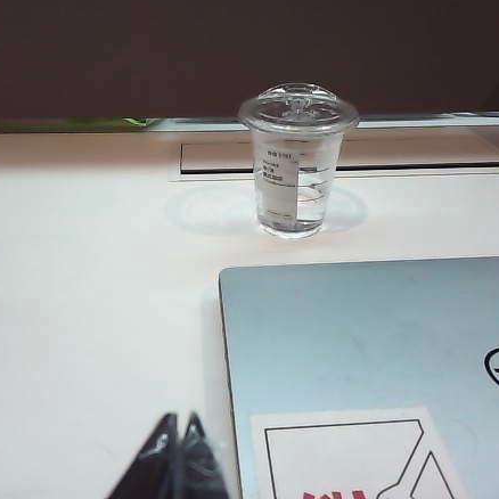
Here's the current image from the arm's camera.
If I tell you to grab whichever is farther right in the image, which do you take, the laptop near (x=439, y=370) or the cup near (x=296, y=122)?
The laptop.
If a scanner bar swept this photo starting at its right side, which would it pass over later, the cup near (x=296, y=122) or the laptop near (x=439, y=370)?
The cup.
